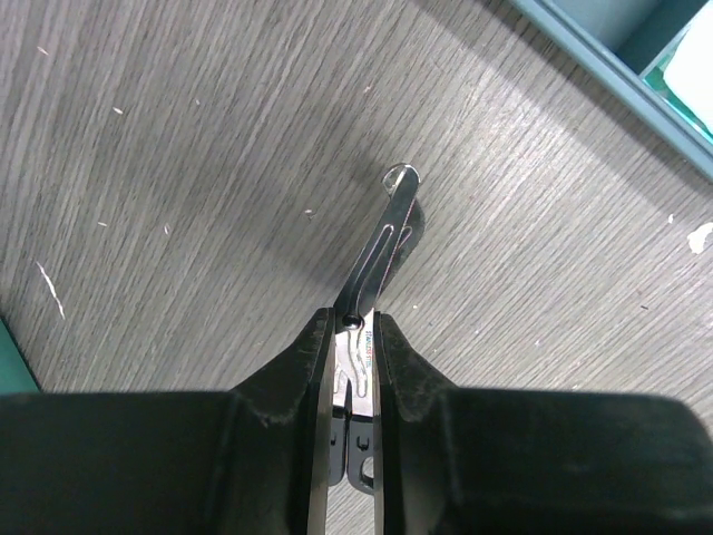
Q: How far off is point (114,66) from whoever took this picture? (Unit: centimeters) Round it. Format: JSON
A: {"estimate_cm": 14}
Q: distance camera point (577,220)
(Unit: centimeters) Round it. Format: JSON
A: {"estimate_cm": 14}
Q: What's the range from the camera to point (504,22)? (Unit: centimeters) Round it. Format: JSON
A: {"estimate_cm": 12}
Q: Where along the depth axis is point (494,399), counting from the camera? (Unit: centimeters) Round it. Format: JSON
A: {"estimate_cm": 3}
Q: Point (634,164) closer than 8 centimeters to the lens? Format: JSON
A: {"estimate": false}
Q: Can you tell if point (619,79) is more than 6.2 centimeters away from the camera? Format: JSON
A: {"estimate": true}
